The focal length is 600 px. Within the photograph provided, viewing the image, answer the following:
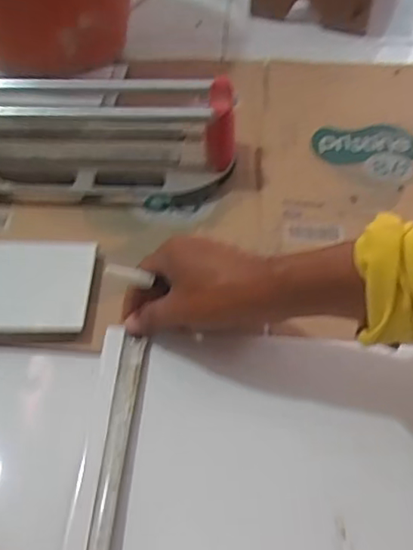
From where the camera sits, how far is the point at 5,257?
571 millimetres

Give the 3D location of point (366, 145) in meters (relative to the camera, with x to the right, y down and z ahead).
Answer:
(0.179, -0.145, 0.696)

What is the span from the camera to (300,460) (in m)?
0.46

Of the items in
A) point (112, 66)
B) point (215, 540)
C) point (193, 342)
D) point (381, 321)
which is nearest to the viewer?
point (381, 321)

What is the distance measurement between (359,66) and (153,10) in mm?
322

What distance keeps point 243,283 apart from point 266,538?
192 mm

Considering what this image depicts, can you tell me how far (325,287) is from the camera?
1.407 ft

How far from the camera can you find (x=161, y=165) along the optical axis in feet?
2.14

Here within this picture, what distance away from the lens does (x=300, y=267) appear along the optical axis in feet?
1.40

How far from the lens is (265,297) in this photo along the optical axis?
17.17 inches

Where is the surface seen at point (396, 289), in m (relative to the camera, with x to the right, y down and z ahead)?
(0.120, 0.009, 0.392)

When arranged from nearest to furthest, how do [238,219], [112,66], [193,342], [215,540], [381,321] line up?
[381,321] → [215,540] → [193,342] → [238,219] → [112,66]

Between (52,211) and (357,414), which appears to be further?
(52,211)

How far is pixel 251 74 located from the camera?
0.79 m

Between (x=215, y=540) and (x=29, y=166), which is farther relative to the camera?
(x=29, y=166)

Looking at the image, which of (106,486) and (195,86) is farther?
(195,86)

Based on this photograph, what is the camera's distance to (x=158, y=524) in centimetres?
44.8

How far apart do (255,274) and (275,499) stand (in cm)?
17.3

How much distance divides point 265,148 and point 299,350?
0.889 ft

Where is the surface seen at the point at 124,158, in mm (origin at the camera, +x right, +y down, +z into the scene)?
(-90, -127, 654)

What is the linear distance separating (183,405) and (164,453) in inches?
1.57

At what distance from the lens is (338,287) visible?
428 mm

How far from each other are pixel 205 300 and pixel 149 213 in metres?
0.20
